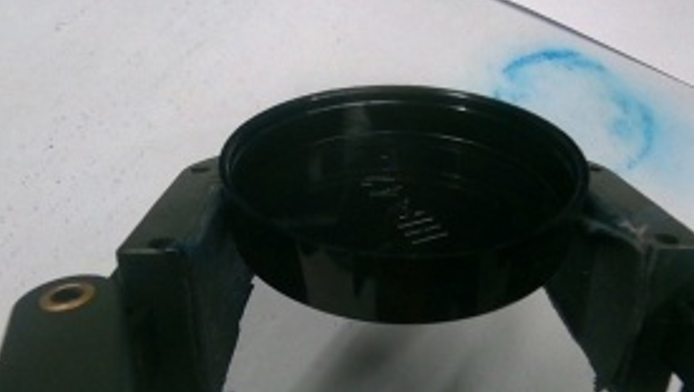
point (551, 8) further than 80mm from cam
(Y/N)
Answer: Y
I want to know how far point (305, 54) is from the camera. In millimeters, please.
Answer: approximately 177mm
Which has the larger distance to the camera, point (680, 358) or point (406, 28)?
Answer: point (406, 28)
